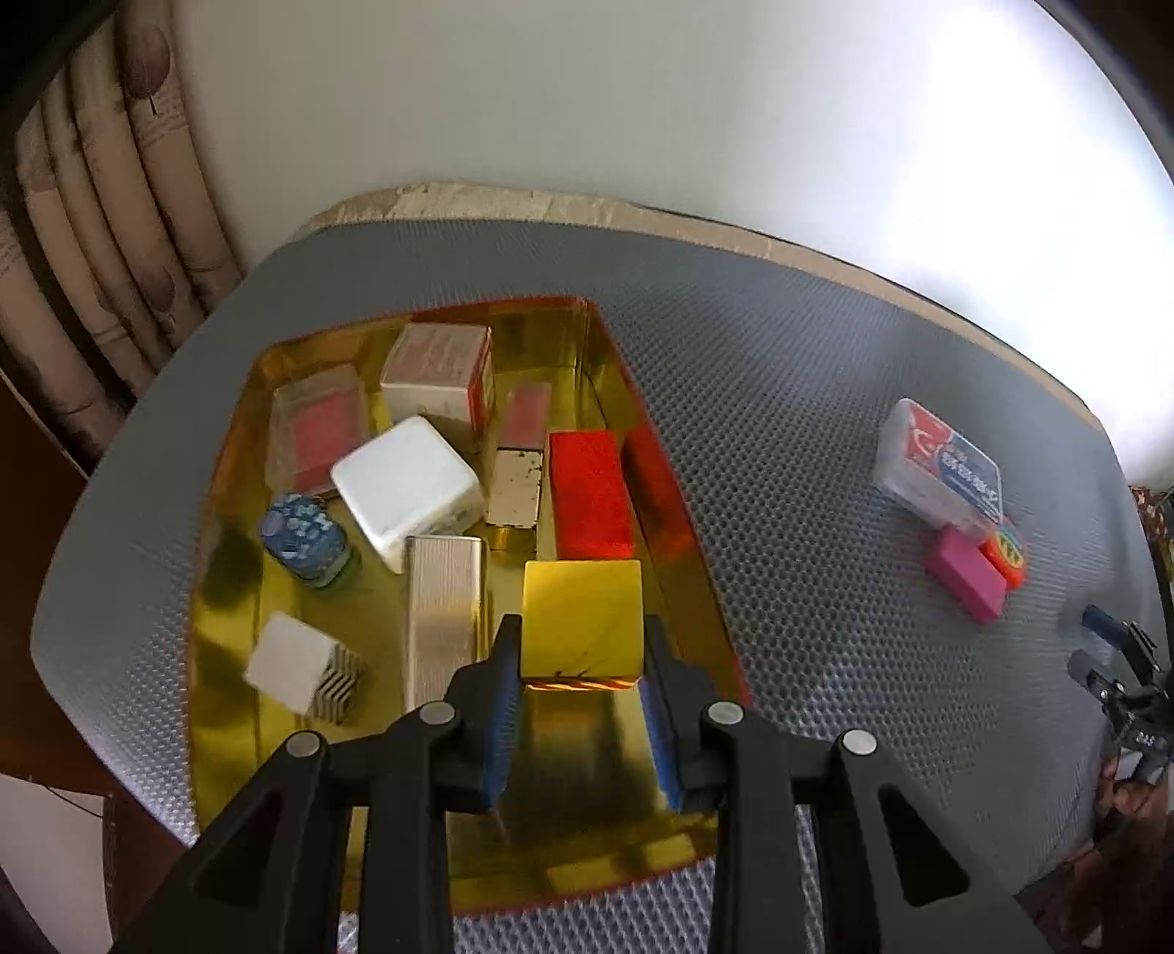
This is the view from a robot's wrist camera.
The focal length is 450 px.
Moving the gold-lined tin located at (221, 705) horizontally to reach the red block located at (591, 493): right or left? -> right
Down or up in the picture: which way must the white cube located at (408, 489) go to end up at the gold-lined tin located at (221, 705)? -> down
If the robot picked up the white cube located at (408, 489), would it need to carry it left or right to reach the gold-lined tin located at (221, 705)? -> left
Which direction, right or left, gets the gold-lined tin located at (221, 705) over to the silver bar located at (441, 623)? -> right
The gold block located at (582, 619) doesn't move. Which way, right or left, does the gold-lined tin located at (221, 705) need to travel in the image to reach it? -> right
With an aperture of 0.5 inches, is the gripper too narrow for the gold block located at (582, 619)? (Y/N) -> Y
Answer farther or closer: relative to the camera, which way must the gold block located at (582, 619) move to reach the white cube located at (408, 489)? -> farther
